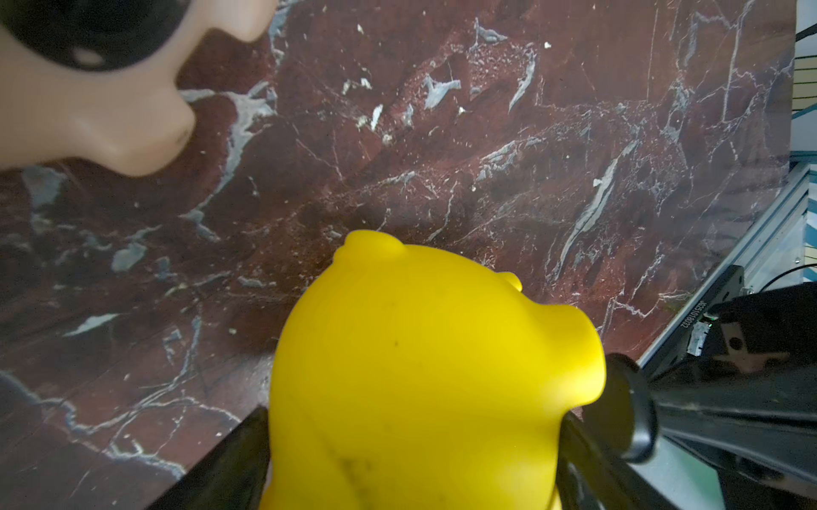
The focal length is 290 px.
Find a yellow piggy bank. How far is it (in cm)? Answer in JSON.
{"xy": [432, 374], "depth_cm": 7.5}
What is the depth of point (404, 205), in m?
0.158
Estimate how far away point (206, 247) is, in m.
0.123
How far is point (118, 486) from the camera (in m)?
0.125
